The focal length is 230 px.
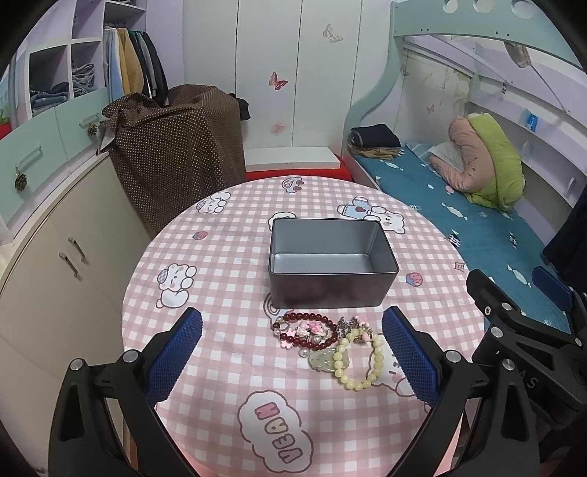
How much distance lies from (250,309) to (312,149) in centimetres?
150.6

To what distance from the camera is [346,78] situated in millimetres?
1236

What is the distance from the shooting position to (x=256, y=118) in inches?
54.92

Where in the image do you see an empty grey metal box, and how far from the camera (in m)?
(332,262), 0.333 m

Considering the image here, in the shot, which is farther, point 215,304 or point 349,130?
point 349,130

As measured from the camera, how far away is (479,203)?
107.2 cm

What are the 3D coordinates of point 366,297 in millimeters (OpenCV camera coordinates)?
(89, 63, 266)

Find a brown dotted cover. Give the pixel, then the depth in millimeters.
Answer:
(176,147), 730 millimeters

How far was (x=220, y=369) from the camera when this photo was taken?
214mm

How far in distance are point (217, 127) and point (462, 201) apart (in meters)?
1.38

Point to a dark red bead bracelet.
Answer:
(306,330)

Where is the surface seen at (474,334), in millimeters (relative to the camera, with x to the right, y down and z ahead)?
(260, 128, 233)

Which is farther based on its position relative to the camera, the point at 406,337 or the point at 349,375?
the point at 349,375

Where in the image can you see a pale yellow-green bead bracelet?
[361, 361]

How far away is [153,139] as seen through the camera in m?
0.70

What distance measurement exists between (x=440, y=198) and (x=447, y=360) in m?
1.32

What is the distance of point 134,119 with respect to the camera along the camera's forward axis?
649 mm

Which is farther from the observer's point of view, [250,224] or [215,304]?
[250,224]

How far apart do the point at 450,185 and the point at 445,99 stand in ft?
2.87

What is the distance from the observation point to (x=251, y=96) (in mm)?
1275

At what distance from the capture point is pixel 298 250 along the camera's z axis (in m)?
0.34
